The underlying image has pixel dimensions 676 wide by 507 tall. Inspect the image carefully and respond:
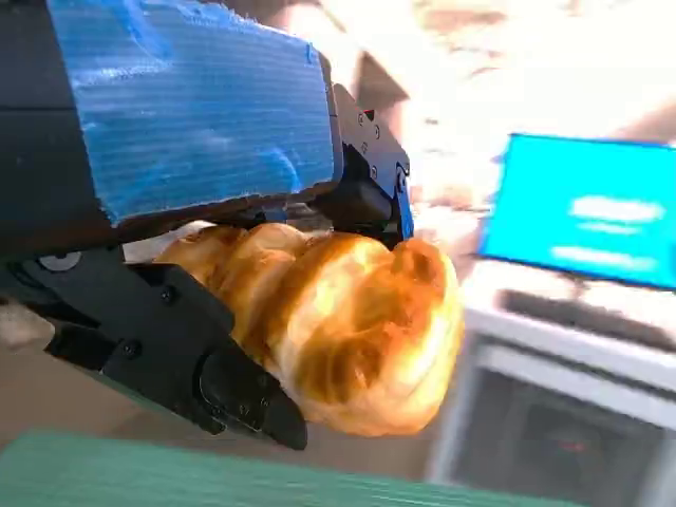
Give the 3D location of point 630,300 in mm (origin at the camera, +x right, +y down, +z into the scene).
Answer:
(761, 115, 1064)

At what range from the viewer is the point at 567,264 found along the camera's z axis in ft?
3.429

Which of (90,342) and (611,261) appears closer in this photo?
(90,342)

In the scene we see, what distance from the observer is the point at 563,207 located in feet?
3.422

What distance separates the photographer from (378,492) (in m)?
0.412

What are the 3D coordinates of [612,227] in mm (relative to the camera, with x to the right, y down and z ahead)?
(663, -69, 988)

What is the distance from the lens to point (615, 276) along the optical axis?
99.2cm

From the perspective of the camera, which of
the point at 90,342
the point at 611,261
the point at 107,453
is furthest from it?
the point at 611,261

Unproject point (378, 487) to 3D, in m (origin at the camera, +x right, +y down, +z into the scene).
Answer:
(0.043, 0.236, 0.419)

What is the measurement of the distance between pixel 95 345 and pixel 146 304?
0.038ft

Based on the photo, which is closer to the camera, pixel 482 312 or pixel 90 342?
pixel 90 342

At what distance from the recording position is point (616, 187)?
980mm

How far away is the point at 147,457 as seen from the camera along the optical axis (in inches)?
15.39

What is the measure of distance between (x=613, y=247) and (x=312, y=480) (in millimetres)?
935

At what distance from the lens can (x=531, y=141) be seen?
1.073 m

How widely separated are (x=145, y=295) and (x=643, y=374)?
1128 mm

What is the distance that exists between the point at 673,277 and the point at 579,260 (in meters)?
0.189

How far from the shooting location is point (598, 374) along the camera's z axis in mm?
952

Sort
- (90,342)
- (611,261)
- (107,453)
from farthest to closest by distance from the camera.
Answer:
(611,261) > (107,453) > (90,342)

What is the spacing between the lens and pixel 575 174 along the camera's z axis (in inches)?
40.35

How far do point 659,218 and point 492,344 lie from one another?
0.475 meters

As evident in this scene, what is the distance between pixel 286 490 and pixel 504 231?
93.6 centimetres
